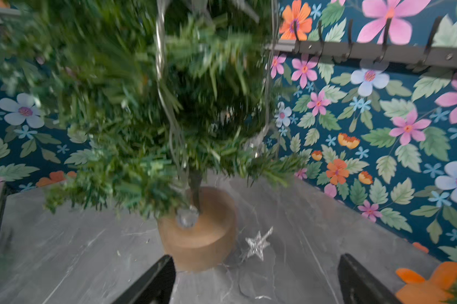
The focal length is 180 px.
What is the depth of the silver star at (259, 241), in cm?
41.0
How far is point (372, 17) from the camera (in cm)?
41.7
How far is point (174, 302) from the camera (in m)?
0.32
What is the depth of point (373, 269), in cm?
40.0
